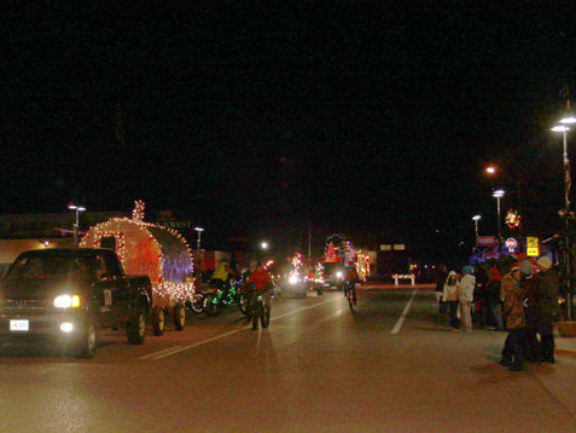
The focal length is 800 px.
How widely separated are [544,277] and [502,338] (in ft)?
18.8

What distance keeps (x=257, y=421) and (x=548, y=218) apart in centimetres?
3637

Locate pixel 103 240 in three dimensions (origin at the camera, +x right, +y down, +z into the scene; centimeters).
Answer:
(-509, 65, 2178)

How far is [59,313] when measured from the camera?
13625mm

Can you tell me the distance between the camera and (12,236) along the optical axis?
197 ft

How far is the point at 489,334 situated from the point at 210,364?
9.33 metres

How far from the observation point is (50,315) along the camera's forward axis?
536 inches

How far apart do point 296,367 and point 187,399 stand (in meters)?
3.51

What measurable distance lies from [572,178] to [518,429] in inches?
1333

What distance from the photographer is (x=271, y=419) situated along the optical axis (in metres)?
8.63

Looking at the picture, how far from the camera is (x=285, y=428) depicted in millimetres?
8153

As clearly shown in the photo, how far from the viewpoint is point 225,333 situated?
20095 mm

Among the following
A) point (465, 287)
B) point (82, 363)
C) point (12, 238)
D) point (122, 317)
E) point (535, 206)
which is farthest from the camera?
point (12, 238)

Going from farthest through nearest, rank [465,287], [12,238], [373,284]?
1. [373,284]
2. [12,238]
3. [465,287]

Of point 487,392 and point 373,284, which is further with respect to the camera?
point 373,284

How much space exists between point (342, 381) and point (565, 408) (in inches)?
124

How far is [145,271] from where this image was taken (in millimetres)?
21975

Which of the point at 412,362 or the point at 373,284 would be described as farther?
the point at 373,284

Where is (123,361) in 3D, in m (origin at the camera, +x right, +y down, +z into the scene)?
(-2.87, 2.53, 13.83)

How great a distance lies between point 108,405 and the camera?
932cm

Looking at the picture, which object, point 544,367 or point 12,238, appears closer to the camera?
point 544,367

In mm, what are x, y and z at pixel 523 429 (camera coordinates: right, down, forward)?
(2398, 2173, 8214)

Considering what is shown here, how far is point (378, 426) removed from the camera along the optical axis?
8.28m
